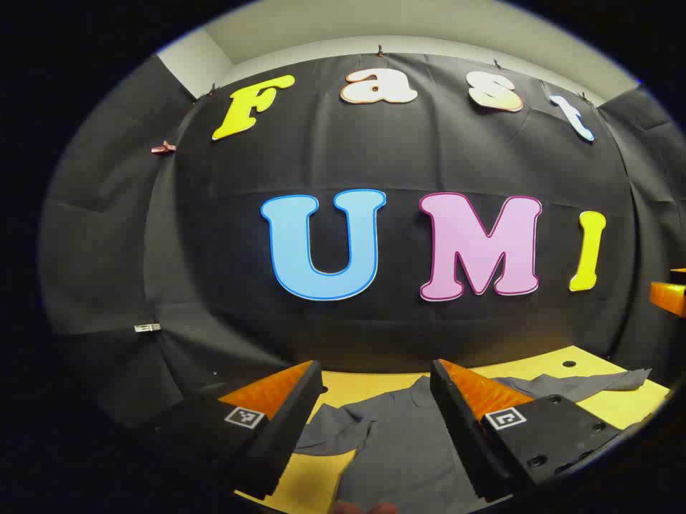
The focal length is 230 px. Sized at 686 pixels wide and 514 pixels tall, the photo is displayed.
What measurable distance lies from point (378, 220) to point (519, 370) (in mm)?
693

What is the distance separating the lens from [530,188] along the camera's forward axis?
1.479ft

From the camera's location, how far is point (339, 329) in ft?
2.002

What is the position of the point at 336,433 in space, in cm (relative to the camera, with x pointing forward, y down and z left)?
(34.6, 42.1, 3.3)

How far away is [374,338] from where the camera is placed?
60.0cm

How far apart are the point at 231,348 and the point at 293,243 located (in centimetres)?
46.1

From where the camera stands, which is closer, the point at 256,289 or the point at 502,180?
the point at 502,180

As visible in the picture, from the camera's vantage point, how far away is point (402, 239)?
548 millimetres

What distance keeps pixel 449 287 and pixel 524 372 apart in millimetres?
434

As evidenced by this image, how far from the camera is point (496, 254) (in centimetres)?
49.5

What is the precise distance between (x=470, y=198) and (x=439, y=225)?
4.64 inches

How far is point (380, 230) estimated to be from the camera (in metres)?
0.556

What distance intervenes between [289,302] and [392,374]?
40.8cm

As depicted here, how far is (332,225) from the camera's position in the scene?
1.884 feet

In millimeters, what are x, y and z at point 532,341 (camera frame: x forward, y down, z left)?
(504, 318, -606)

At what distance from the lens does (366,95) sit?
1.720 ft

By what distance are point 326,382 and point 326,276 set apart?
378mm

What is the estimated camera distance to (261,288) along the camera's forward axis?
621 millimetres

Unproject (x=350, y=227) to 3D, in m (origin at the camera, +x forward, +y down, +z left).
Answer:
(0.565, -0.084, -0.018)

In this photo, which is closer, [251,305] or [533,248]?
[533,248]
